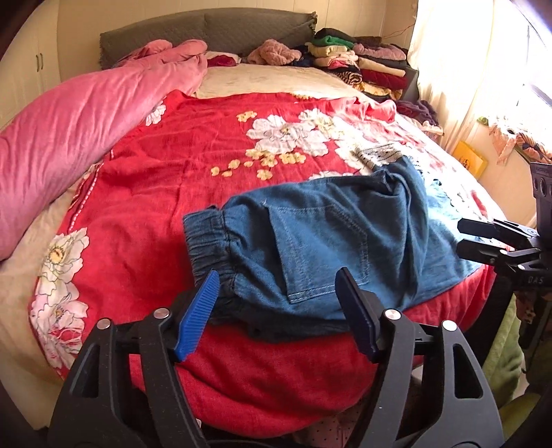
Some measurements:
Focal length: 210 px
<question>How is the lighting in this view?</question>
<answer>The scene is well lit, with very bright light coming in at the upper right.</answer>
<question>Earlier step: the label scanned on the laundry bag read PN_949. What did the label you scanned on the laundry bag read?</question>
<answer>The label on the laundry bag read PN_949.</answer>
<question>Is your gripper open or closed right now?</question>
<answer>My gripper is open, with its fingers spread apart.</answer>
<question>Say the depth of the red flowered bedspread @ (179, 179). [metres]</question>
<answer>0.299 metres</answer>
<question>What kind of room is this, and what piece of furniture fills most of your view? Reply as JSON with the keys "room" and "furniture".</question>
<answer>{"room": "bedroom", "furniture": "bed"}</answer>
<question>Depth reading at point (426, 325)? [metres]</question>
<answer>0.066 metres</answer>
